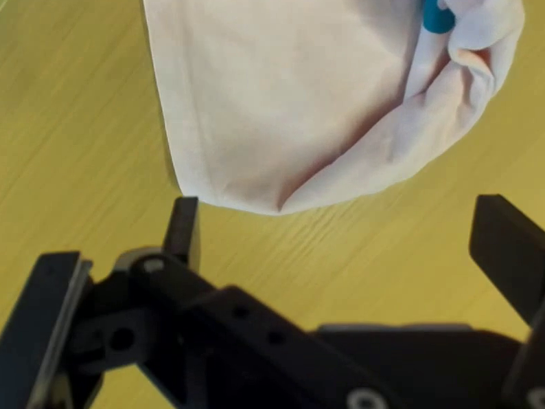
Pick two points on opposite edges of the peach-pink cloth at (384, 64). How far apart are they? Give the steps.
Physical span ≈ 18.8 cm
Edges: (154, 64), (511, 64)
Span in the image = 511 - 154 = 357 px
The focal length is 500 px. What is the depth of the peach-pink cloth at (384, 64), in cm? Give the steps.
Distance = focal length * physical span / span in the image = 500 * 18.8 / 357 = 26.3 cm
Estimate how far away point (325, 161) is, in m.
0.304
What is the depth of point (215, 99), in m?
0.272
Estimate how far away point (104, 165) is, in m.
0.277
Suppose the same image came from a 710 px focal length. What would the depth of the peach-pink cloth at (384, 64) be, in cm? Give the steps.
Distance = focal length * physical span / span in the image = 710 * 18.8 / 357 = 37.4 cm
